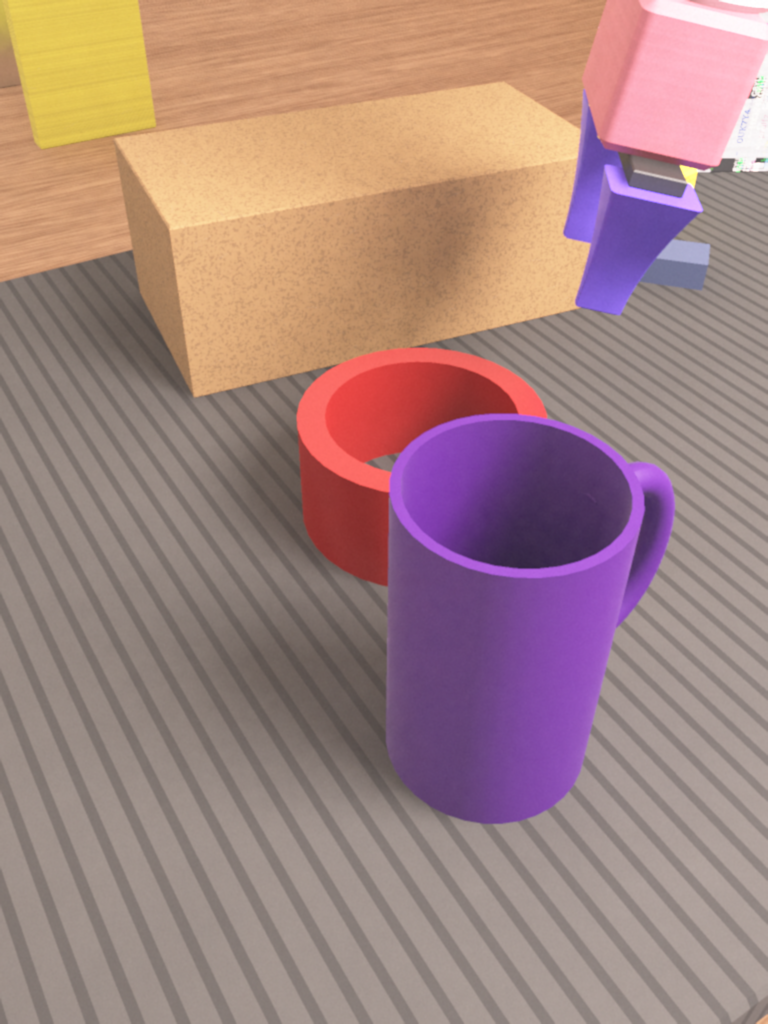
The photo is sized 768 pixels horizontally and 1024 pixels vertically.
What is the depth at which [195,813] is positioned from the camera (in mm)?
305

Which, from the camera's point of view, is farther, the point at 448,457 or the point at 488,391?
the point at 488,391

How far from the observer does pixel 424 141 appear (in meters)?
0.490

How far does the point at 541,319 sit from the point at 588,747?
277 mm

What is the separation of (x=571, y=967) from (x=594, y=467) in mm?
138

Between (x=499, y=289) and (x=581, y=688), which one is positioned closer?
(x=581, y=688)

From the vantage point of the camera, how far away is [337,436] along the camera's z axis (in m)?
0.410

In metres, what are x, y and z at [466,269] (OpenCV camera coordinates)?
(0.041, -0.122, 0.491)

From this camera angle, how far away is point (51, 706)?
335 mm

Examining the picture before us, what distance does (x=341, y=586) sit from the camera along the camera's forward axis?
379mm

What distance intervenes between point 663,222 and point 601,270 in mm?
32

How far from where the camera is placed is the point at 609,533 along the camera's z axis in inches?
10.86

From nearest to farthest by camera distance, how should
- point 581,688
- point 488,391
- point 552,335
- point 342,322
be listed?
point 581,688, point 488,391, point 342,322, point 552,335

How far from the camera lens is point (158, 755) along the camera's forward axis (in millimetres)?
321

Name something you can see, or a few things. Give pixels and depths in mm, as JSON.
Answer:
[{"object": "mug", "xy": [504, 632], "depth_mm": 244}]

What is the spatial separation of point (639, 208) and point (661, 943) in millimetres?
231

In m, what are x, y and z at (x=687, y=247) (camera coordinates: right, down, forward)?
(0.174, -0.152, 0.562)

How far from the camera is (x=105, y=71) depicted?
8.596 ft
